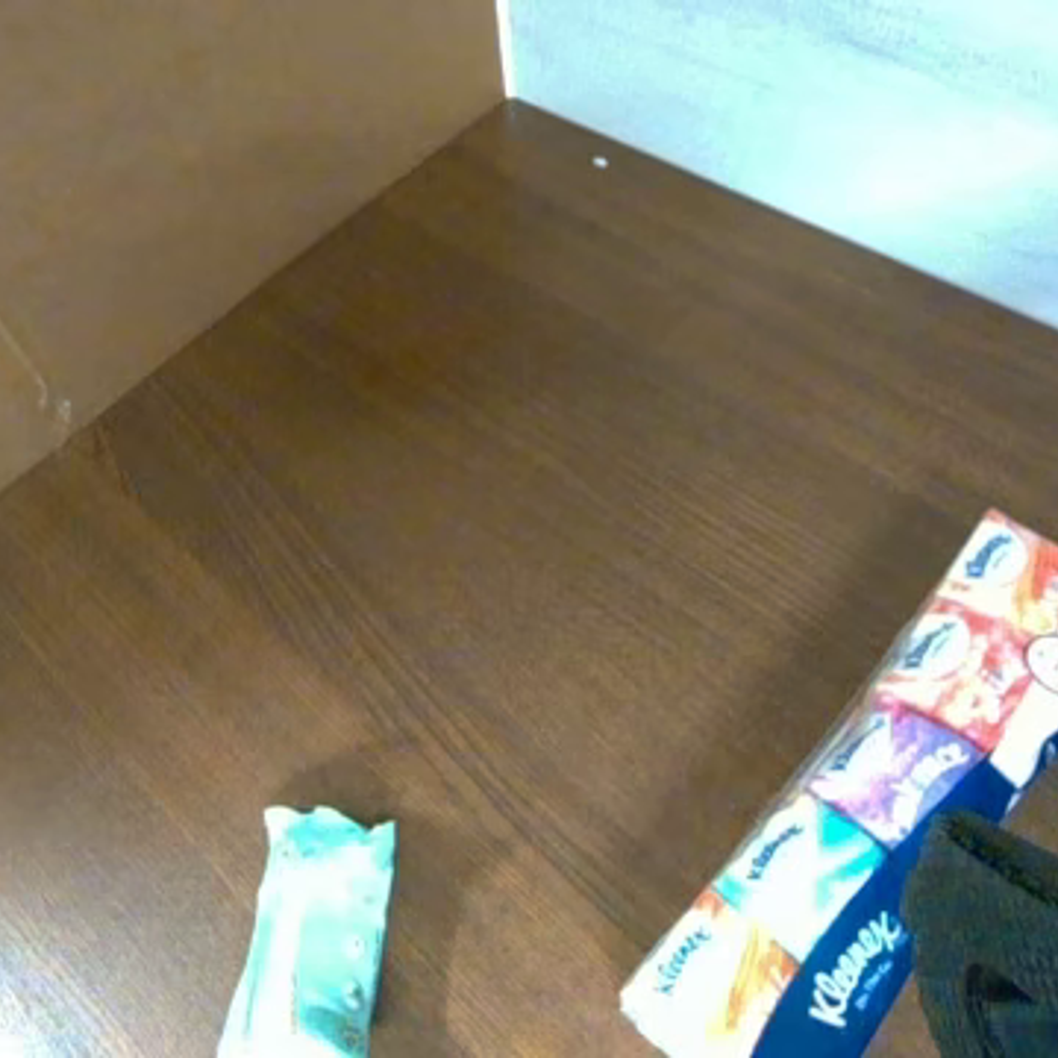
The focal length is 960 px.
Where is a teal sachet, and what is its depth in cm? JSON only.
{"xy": [312, 938], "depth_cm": 38.4}
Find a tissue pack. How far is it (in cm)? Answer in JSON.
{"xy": [918, 794], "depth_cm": 35.6}
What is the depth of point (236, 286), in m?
0.642
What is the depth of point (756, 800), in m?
0.425
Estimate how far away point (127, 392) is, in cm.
62.4
